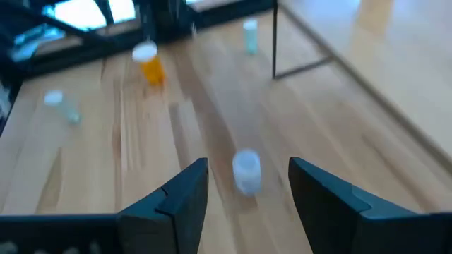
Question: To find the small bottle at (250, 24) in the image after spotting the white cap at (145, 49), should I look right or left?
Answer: right

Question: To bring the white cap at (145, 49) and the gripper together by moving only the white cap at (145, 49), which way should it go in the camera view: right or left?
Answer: right

